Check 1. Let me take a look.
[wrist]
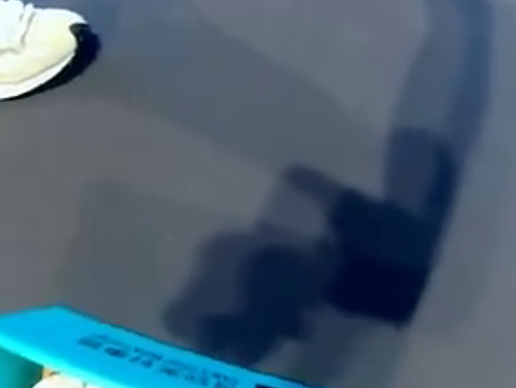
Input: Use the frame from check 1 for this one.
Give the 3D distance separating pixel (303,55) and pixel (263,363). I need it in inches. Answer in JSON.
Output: {"estimate_in": 13.3}
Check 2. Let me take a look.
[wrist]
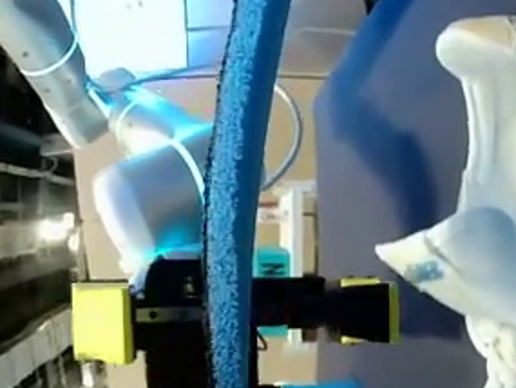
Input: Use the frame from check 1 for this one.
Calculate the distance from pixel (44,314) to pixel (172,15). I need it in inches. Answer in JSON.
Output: {"estimate_in": 14.6}
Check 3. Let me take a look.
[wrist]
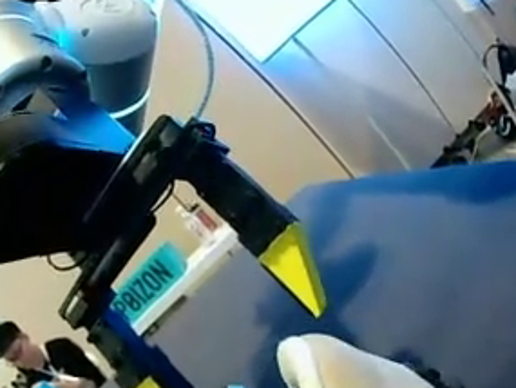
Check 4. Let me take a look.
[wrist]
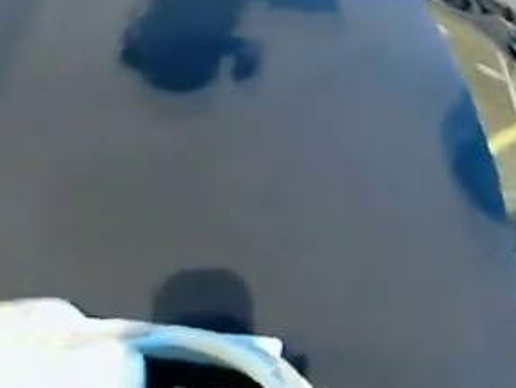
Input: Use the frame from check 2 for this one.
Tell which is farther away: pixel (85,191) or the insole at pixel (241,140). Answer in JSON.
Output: {"estimate": "pixel (85,191)"}
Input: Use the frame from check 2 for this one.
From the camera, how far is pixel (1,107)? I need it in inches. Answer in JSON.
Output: {"estimate_in": 182.8}
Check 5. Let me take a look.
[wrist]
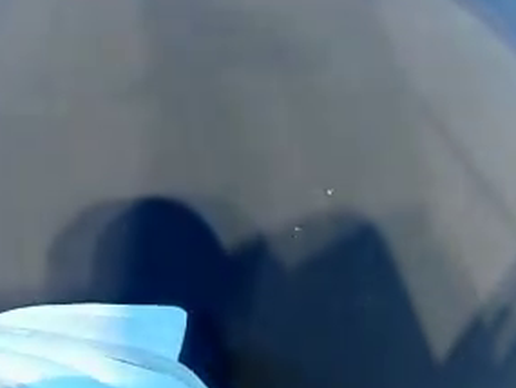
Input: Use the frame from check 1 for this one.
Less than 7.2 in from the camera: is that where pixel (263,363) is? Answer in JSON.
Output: {"estimate": false}
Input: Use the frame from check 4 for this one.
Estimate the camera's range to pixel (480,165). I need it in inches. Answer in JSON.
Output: {"estimate_in": 14.0}
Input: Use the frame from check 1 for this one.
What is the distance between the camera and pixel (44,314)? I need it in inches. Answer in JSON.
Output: {"estimate_in": 12.5}
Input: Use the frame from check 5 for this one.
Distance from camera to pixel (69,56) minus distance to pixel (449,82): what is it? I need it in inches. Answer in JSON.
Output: {"estimate_in": -1.5}
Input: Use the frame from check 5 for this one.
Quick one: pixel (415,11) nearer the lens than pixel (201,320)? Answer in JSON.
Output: {"estimate": false}
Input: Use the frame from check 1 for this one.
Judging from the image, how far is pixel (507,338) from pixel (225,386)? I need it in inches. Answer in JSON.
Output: {"estimate_in": 13.0}
